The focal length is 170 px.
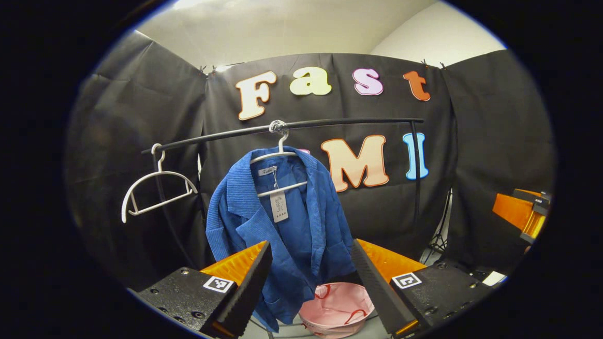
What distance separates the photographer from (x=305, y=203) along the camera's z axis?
446 mm

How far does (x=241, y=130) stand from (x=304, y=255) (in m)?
0.441

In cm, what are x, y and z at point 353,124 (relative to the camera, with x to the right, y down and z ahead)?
(27.0, -26.6, 80.0)

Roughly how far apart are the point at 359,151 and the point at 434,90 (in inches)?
30.56

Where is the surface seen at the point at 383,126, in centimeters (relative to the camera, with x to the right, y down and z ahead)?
(43.4, -26.4, 77.9)

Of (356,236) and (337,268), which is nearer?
(337,268)

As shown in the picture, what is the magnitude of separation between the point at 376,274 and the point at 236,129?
1.029 metres

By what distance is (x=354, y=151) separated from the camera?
2.645 ft

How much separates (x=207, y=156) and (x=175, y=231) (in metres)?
0.547

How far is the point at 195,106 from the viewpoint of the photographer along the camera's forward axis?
0.831m

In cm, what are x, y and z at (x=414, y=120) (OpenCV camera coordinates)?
(37.1, -18.5, 43.3)

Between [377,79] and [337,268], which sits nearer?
[337,268]

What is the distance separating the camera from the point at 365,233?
824mm

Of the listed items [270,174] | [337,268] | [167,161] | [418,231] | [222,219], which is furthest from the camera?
[418,231]

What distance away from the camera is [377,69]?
763mm

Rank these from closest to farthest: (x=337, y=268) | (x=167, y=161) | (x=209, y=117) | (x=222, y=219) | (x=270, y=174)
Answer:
(x=222, y=219), (x=270, y=174), (x=337, y=268), (x=167, y=161), (x=209, y=117)

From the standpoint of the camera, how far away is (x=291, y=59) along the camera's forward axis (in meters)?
0.852

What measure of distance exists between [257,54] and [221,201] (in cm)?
125.7

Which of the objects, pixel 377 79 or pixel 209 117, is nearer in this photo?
pixel 377 79

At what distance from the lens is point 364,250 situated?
0.375 ft

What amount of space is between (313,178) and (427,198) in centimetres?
78.7

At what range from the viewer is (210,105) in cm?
93.5

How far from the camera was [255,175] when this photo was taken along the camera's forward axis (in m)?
0.358
